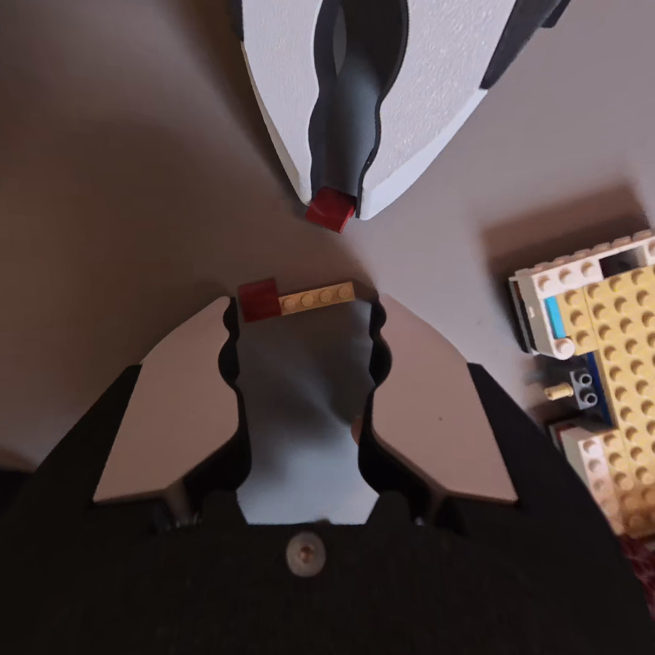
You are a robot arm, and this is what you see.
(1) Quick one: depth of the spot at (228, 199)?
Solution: 141 millimetres
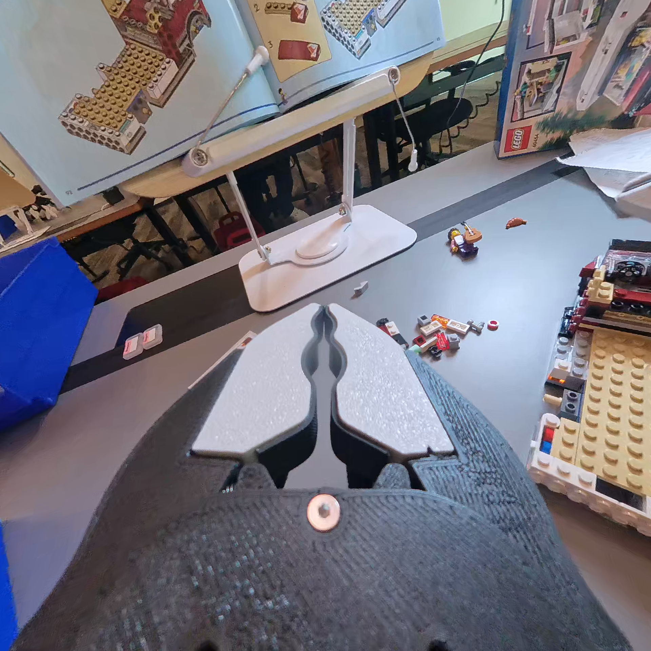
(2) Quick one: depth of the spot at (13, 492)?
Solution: 237 millimetres
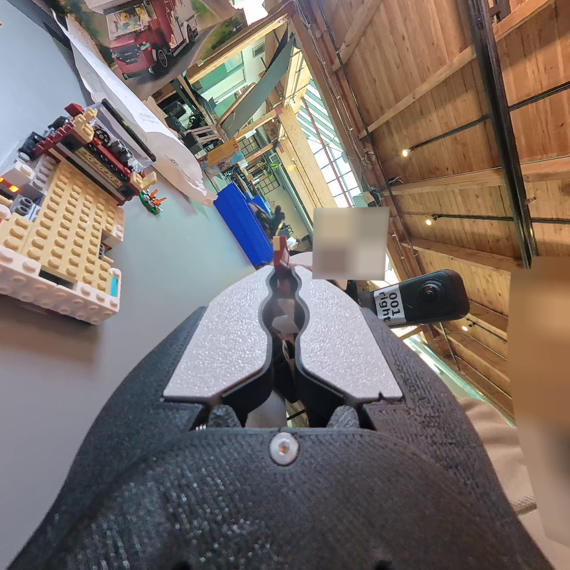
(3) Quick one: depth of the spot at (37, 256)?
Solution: 112 millimetres
